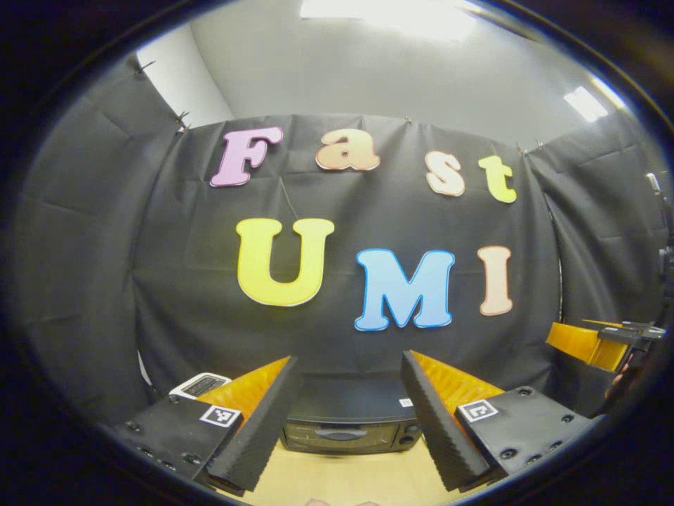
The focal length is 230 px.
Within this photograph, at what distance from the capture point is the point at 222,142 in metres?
0.88

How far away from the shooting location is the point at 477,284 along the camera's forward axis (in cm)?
75.7

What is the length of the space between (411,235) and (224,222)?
71.5cm

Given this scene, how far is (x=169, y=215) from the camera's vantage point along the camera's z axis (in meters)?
0.77

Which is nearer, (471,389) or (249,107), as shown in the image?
(471,389)

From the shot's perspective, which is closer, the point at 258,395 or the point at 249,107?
the point at 258,395

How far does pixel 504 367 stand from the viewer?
0.70 meters

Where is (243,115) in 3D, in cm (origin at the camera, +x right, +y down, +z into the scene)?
(-120.4, -198.0, 216.6)

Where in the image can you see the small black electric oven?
(349,425)

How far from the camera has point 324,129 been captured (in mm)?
901

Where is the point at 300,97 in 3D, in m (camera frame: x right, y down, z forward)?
(-0.434, -1.994, 1.936)

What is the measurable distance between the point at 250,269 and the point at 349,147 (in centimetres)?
69.6

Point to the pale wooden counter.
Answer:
(343, 478)

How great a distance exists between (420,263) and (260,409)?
77.4 cm

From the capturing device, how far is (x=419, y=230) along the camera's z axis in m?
0.81

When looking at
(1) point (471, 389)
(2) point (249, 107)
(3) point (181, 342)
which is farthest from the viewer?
(2) point (249, 107)

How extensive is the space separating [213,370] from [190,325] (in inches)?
9.03

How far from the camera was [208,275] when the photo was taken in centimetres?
73.0

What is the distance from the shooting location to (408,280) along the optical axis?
76.0 centimetres
